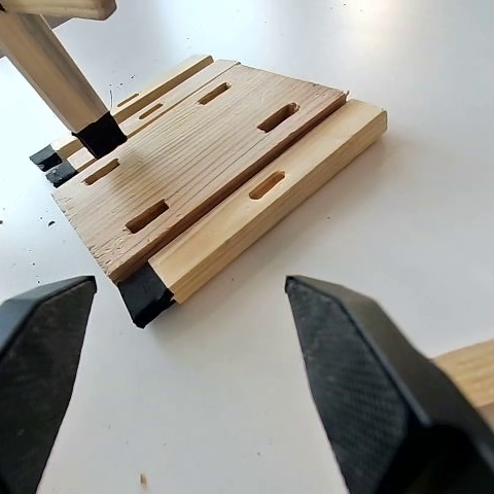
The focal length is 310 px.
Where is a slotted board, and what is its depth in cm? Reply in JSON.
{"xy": [132, 201], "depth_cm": 23.5}
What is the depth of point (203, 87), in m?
0.304
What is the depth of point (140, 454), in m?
0.157
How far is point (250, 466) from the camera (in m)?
0.139
